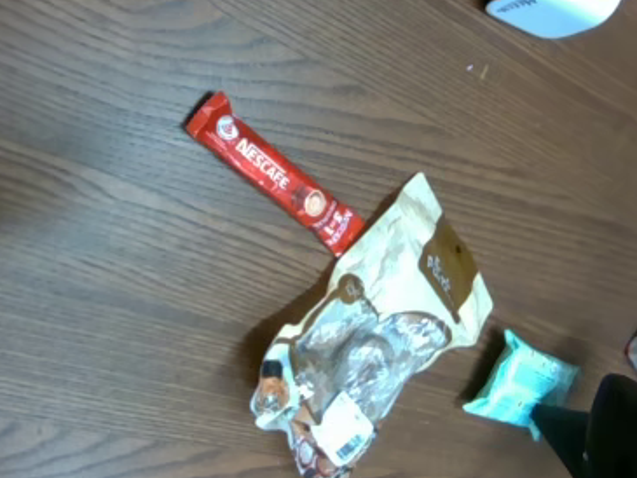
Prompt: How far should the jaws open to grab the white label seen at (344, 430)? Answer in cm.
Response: 3.8 cm

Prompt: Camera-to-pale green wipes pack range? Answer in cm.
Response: 51.5 cm

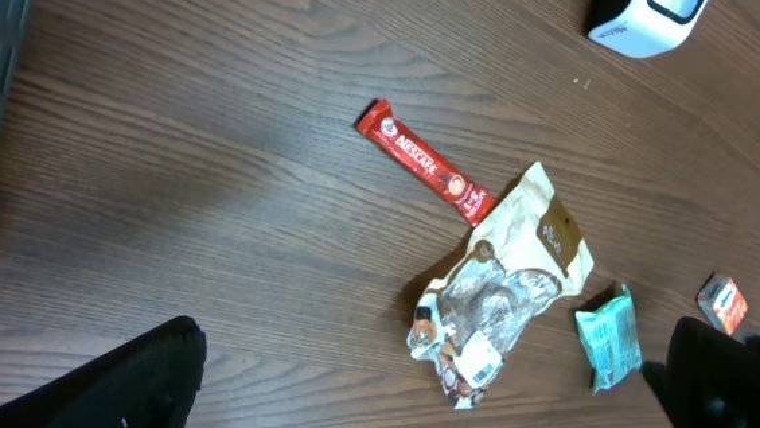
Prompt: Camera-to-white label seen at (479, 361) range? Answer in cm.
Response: 41.7 cm

